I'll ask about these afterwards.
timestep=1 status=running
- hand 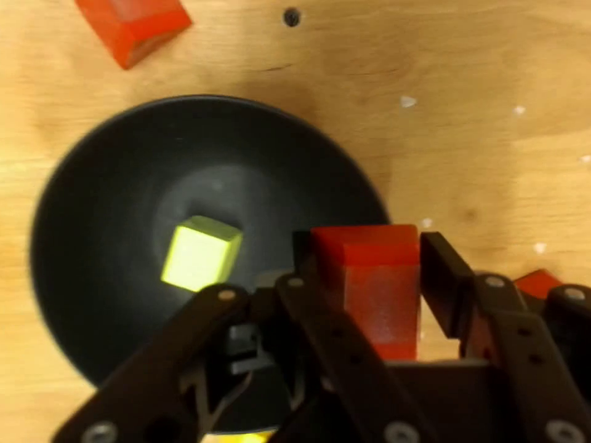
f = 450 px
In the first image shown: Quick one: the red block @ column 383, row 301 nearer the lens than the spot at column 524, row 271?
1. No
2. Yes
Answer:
2.
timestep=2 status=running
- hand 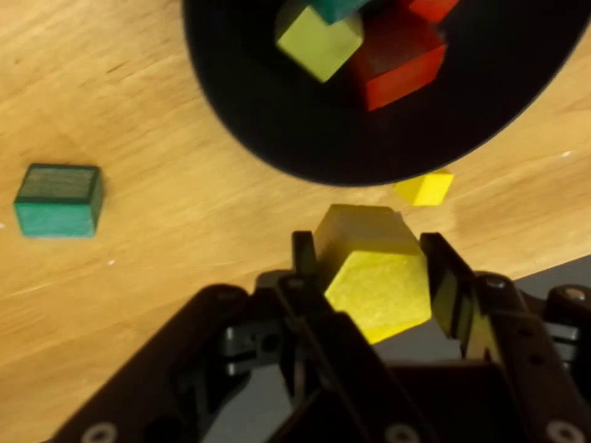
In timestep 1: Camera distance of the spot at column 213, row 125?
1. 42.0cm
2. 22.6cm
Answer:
2.
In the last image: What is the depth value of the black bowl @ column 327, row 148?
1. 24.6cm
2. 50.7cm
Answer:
1.
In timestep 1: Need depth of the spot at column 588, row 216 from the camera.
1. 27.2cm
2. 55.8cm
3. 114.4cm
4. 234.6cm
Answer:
1.
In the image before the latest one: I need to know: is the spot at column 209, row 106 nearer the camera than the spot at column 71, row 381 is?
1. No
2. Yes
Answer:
2.
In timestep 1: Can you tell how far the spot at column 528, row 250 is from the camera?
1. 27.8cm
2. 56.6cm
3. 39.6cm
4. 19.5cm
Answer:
1.
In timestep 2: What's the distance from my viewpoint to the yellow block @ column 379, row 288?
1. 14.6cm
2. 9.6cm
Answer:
1.
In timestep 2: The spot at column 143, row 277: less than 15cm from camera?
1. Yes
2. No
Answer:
2.
